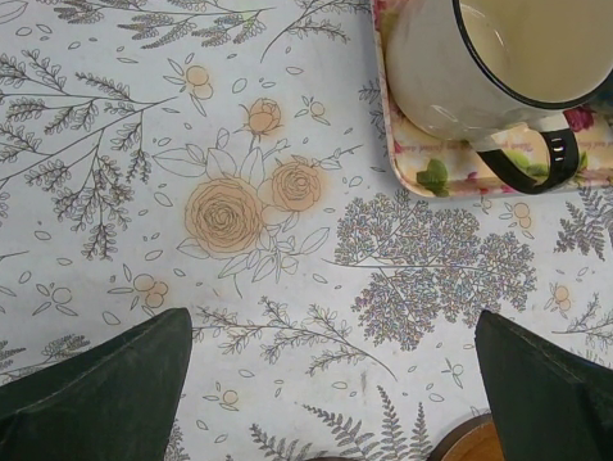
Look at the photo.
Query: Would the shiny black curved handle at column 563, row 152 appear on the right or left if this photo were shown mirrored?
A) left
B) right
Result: A
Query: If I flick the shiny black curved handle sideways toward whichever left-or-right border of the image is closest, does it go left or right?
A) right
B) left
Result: A
